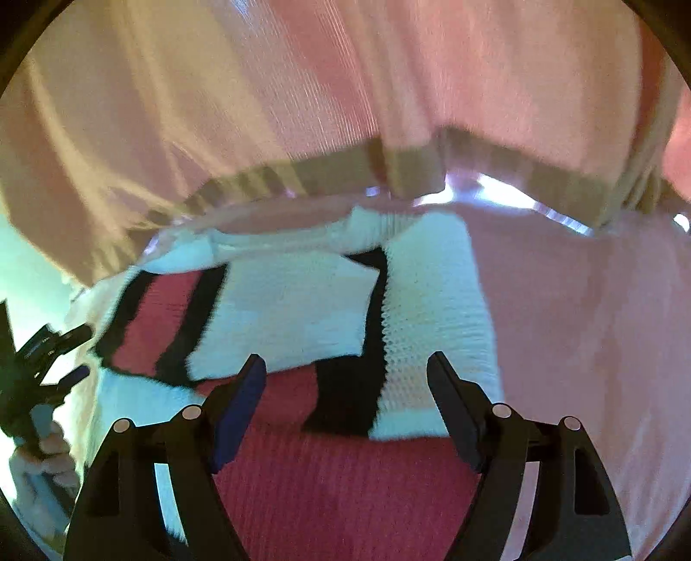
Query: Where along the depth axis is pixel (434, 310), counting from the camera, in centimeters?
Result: 19.5 centimeters
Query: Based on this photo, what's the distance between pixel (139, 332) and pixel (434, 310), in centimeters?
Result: 33.8 centimeters
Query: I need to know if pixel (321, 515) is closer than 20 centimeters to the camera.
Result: yes
